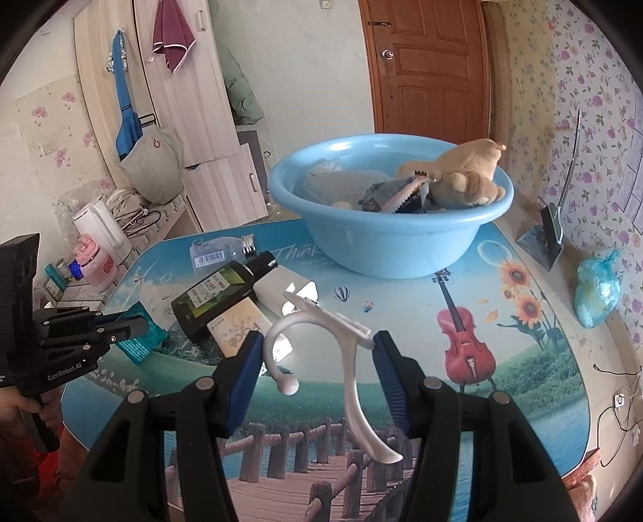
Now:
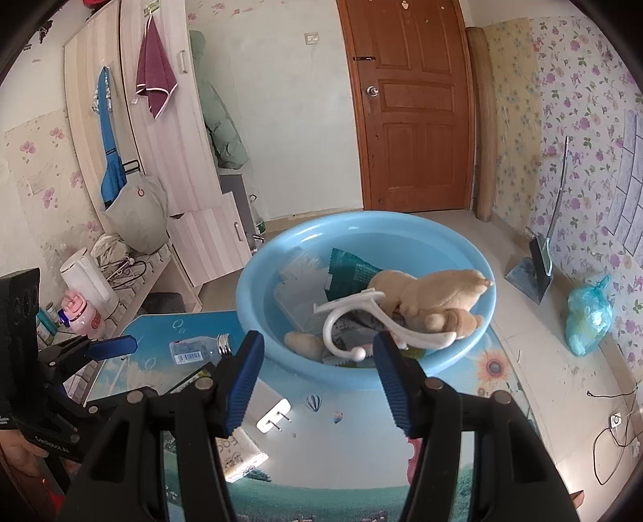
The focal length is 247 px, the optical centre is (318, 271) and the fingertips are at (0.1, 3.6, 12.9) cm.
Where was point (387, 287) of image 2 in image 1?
[412, 168]
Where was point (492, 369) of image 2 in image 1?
[514, 276]
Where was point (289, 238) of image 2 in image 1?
[315, 150]
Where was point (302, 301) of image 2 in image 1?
[329, 189]
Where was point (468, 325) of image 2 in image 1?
[489, 186]
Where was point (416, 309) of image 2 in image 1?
[440, 173]
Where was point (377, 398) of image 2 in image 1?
[407, 289]
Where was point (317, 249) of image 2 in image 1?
[342, 162]
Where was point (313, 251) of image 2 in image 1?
[338, 163]
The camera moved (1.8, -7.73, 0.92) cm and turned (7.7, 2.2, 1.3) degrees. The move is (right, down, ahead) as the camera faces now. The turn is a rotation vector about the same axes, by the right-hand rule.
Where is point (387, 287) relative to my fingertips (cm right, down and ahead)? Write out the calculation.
In image 1: (412, 168)
Lens distortion: too large to triangulate
Depth by eye: about 18.5 cm
Right of the camera = (x - centre x) * depth / focal length = (387 - 318) * 18.5 / 247 = 5.2 cm
Down from the camera = (y - centre y) * depth / focal length = (287 - 271) * 18.5 / 247 = 1.2 cm
From the fingertips = (right, down, depth) - fingertips = (5.2, 1.2, 18.5) - (0.1, 3.6, 12.9) = (5.1, -2.4, 5.6) cm
Would the fingertips close on that exact spot? no
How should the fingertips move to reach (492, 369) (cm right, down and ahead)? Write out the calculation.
In image 1: (514, 276)
Lens distortion: too large to triangulate
Depth by eye: about 20.4 cm
Right of the camera: about 18.9 cm
Down from the camera: about 10.6 cm
From the fingertips = (right, down, depth) - fingertips = (18.9, 10.6, 20.4) - (0.1, 3.6, 12.9) = (18.8, 7.0, 7.5) cm
Would the fingertips close on that exact spot? no
